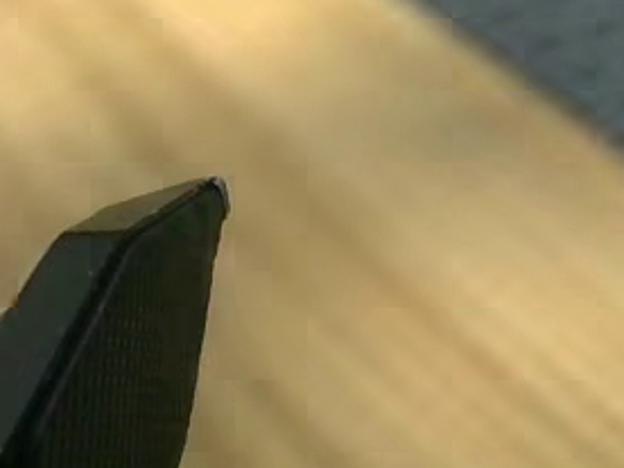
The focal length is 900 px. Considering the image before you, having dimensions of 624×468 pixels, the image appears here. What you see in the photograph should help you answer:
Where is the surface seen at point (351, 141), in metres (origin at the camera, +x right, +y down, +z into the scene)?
(0.017, -0.039, 0.376)

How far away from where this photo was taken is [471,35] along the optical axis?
0.411 m

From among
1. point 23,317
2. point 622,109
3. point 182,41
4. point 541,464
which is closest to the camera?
point 23,317

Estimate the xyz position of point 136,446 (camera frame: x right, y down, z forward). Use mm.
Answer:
(-15, 18, 82)

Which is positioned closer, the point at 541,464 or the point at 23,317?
the point at 23,317

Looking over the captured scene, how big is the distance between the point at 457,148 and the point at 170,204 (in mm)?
290

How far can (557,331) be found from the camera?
32.3 cm

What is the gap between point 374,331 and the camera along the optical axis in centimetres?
32.7

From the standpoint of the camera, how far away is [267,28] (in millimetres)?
418

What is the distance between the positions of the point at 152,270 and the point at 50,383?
19mm

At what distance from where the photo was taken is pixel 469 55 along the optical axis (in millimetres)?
403

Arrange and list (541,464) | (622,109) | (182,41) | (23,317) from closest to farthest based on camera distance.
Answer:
(23,317), (541,464), (622,109), (182,41)

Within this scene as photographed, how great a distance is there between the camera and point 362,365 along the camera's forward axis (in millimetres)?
320

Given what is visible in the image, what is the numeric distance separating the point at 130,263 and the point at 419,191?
0.285m

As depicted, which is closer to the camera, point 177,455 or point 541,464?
point 177,455

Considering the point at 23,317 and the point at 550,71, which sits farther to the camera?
the point at 550,71

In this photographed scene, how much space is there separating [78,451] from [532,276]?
28.3 cm

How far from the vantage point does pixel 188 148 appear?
1.233ft

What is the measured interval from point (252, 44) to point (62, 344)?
1.158 feet

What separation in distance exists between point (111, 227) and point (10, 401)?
23 millimetres

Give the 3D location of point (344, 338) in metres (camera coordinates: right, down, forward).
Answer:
(0.013, 0.037, 0.325)

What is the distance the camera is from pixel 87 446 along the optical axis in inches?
2.89

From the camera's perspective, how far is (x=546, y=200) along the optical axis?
35.5 centimetres
